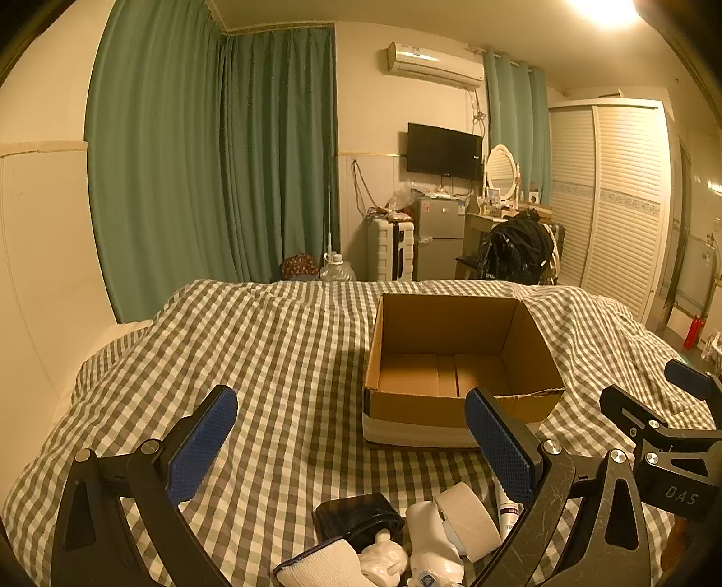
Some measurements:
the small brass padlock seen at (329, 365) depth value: no small brass padlock visible
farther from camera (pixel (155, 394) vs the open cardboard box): the open cardboard box
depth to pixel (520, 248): 1.257 m
